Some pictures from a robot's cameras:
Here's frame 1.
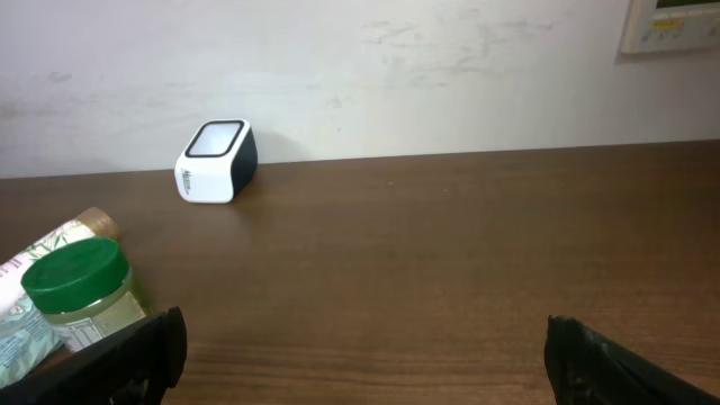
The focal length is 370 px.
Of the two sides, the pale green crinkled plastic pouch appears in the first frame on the left.
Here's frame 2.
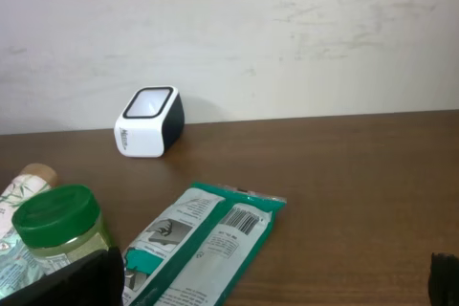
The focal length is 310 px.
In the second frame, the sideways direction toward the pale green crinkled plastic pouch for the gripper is left.
